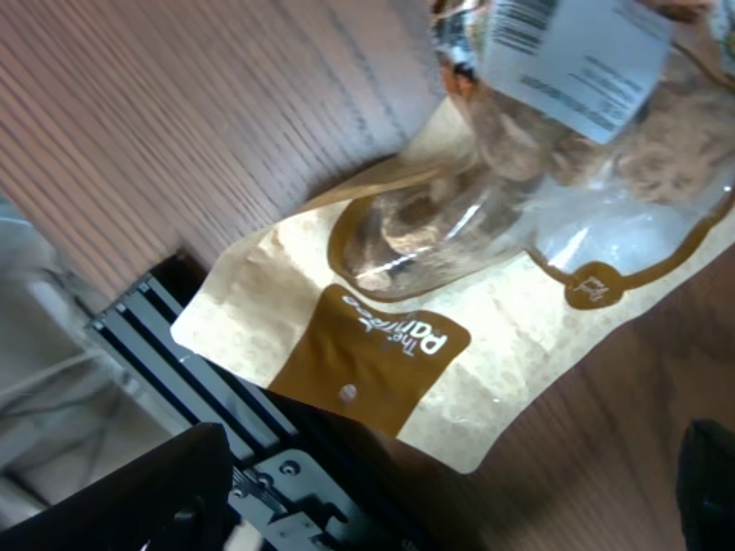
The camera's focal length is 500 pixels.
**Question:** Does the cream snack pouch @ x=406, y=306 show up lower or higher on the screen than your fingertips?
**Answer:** In the camera image, the cream snack pouch @ x=406, y=306 appears higher than the fingertips.

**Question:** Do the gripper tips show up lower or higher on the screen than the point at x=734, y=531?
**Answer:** In the picture, the gripper tips appear higher than the point at x=734, y=531.

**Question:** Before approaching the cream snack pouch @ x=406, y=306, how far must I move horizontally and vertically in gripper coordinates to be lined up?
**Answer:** The sideways and vertical offset from the gripper's axis to the cream snack pouch @ x=406, y=306 is 0.3 inches left and 1.0 inches down.

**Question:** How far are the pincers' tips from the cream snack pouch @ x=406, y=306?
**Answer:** The distance separating the cream snack pouch @ x=406, y=306 from the fingertips is 4.1 inches.

